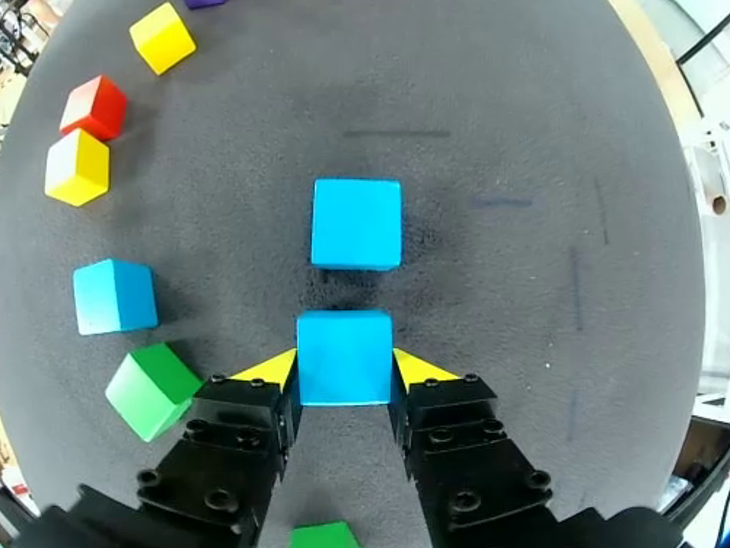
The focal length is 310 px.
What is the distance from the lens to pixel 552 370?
5.34 inches

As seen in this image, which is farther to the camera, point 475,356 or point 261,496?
point 475,356

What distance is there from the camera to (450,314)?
13.3 cm

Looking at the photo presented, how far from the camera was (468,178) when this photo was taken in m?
0.137

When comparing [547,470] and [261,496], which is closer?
[261,496]

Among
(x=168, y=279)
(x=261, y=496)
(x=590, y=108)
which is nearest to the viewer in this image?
(x=261, y=496)

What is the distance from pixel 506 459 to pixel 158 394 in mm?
117

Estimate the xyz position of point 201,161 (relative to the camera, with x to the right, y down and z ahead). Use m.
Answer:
(-0.080, -0.054, 0.128)

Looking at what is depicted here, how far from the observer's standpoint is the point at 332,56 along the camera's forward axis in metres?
0.135

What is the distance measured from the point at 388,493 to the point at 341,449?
0.123ft

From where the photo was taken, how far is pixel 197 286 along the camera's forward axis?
0.414ft

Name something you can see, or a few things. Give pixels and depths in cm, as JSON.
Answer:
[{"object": "blue cube", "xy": [344, 357], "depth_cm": 9.3}]

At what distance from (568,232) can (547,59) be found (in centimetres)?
12.5

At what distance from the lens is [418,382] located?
0.268ft

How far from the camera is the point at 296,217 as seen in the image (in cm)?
13.1

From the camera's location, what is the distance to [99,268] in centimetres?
9.3

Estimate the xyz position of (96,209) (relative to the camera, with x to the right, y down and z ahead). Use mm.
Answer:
(-152, -32, 123)

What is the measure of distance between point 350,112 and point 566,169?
125mm
